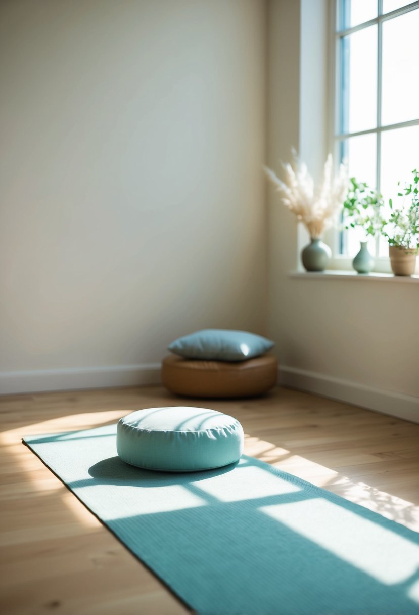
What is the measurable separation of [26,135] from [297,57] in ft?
6.02

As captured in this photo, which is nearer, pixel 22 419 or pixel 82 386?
pixel 22 419

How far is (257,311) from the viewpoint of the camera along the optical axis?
510 centimetres

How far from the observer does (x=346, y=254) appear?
459 cm

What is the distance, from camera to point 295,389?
4.70 m

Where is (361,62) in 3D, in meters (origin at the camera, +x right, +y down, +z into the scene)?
(0.95, -1.53, 4.38)

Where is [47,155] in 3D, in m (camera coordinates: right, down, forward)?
(-1.02, -0.96, 4.41)

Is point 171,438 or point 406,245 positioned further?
point 406,245

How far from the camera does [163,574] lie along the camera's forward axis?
1.87 meters

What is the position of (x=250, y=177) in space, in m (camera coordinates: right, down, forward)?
(0.30, -0.93, 5.02)

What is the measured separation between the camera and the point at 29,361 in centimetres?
444

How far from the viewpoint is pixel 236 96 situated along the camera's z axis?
4.91 m

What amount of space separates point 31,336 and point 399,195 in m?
2.38

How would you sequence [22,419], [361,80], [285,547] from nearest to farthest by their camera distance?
[285,547] < [22,419] < [361,80]

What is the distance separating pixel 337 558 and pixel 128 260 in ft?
9.97

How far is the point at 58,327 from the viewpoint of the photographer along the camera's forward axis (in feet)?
14.8

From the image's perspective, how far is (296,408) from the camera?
403 cm

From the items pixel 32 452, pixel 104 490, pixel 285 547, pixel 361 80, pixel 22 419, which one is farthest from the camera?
pixel 361 80

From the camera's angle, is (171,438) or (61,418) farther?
(61,418)

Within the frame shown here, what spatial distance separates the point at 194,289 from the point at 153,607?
3296mm

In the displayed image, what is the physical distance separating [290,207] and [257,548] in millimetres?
2831

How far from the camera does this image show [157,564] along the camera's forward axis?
6.34ft

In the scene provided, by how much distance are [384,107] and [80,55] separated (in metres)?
1.93
